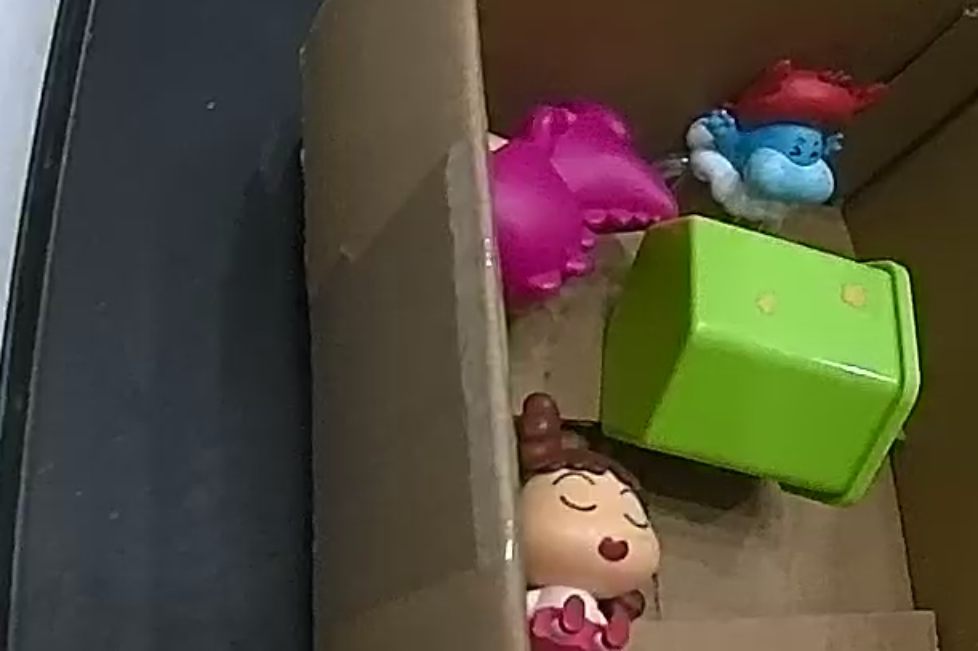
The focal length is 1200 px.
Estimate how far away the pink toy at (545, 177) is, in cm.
25.6
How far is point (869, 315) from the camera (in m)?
0.23
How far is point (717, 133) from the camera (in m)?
0.27
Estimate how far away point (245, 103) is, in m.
0.27
